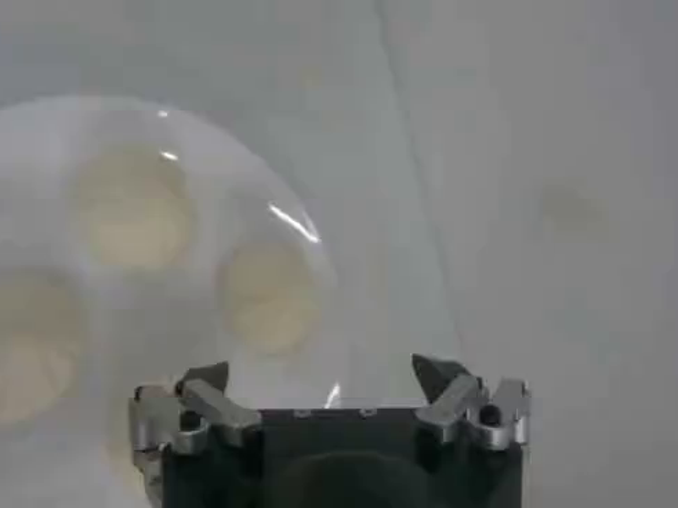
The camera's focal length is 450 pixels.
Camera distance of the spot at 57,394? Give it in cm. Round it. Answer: 24
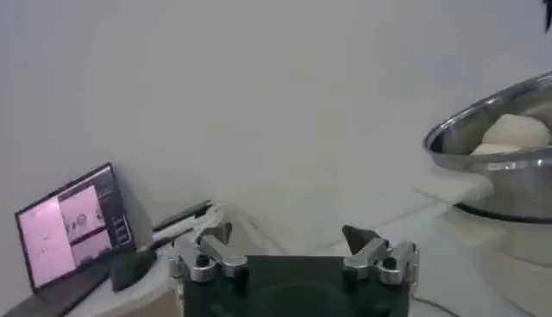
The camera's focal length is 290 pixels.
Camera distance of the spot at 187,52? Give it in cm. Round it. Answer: 70
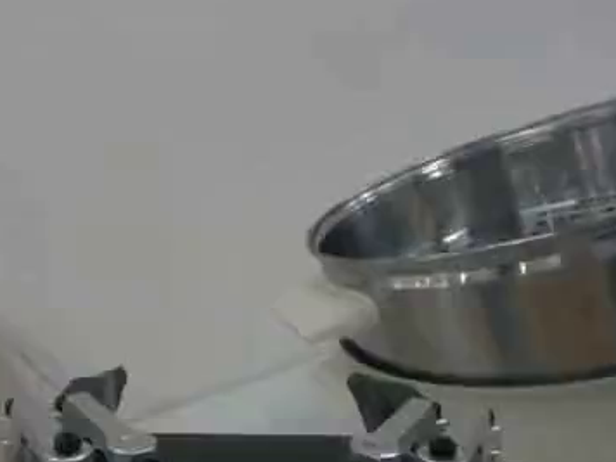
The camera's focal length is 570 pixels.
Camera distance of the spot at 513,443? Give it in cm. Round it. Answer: 33
